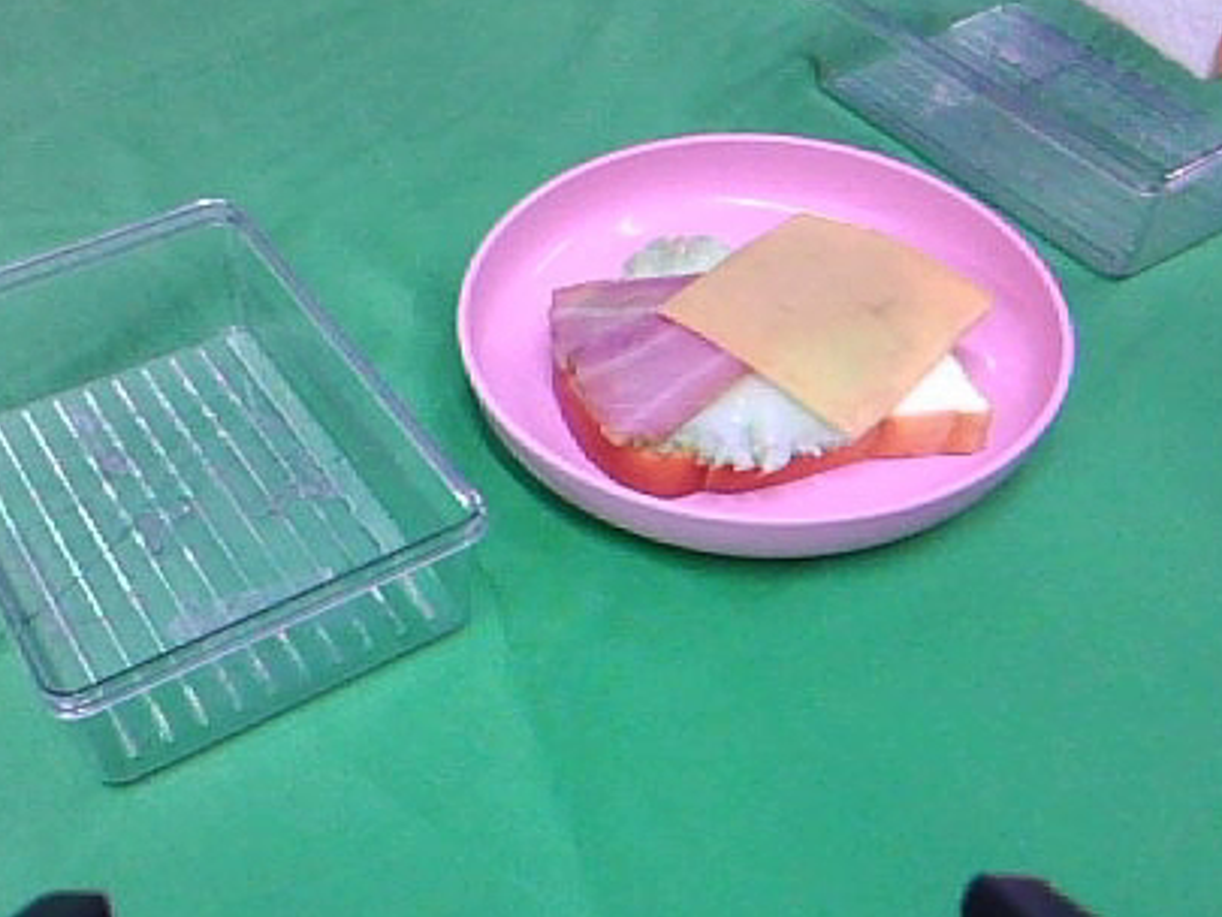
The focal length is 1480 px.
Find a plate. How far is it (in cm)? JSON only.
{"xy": [728, 188], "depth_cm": 58.6}
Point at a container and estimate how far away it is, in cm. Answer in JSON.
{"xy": [212, 520], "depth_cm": 49.8}
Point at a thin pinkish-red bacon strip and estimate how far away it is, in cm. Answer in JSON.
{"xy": [641, 369], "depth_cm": 50.1}
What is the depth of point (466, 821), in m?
0.419
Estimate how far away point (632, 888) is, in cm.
40.5
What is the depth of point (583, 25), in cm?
71.0
